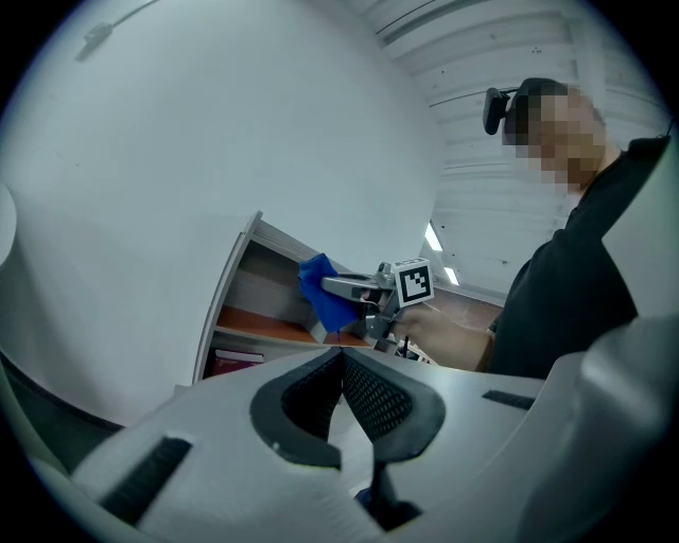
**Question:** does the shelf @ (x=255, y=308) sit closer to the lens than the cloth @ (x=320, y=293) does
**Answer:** no

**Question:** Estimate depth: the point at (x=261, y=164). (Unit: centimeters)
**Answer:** 38.4 cm

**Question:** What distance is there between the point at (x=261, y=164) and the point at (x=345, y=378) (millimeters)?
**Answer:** 525 mm

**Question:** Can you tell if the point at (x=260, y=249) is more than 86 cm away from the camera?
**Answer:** no

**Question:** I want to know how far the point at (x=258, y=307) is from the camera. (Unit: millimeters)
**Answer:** 458 mm

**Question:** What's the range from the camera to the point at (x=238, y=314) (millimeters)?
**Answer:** 389 mm

